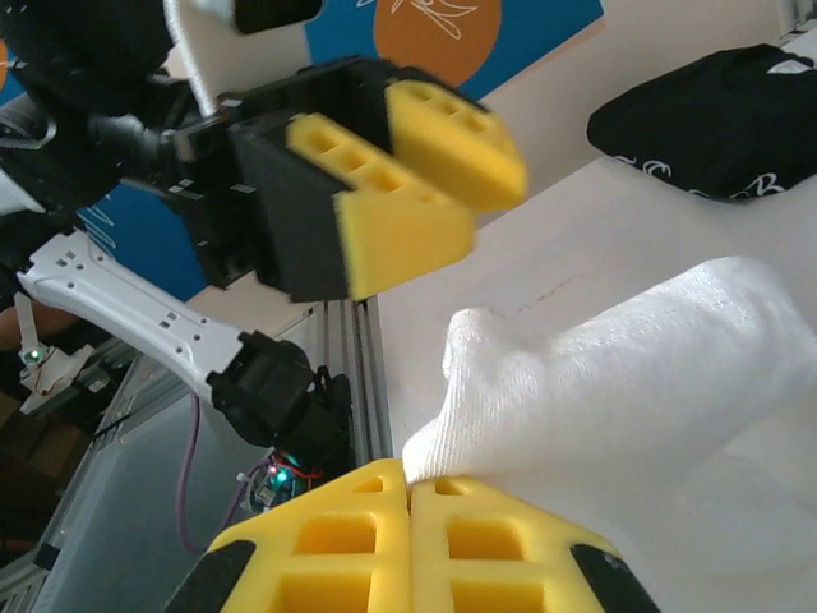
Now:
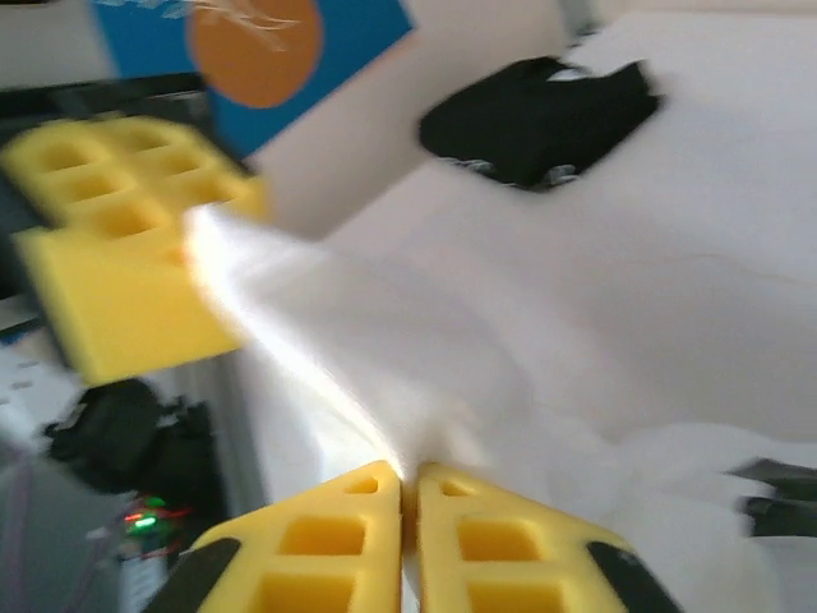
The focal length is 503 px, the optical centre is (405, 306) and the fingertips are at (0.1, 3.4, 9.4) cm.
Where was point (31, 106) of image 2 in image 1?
[278, 101]
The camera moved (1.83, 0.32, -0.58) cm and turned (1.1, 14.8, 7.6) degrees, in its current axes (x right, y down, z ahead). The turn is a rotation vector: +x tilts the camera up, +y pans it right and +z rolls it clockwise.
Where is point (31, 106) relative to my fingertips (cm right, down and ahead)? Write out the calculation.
Same point in image 1: (278, 101)
Lens distortion: small
Corrected for the turn = (278, 101) rotated by (-1.1, -14.8, -7.6) degrees = (99, 119)
Parallax in x = 99 - 31 = 68 px
Pixels from centre = 99 - 405 = -306 px
Depth = (focal length * move right - pixels from centre * move ahead) / parallax = (503 * 1.83 - (-306) * (-0.58)) / 68 = (920.49 - 177.48) / 68 = 743.01 / 68 = 10.9 cm
Right of the camera = (x - centre x) * depth / focal length = (31 - 405) * 10.9 / 503 = -8.1 cm
Down from the camera = (y - centre y) * depth / focal length = (106 - 306) * 10.9 / 503 = -4.3 cm
From the fingertips = (right, down, depth) - fingertips = (-8.1, -4.3, 10.9) - (0.1, 3.4, 9.4) = (-8.2, -7.7, 1.5) cm
Is that point where the fingertips would close? no
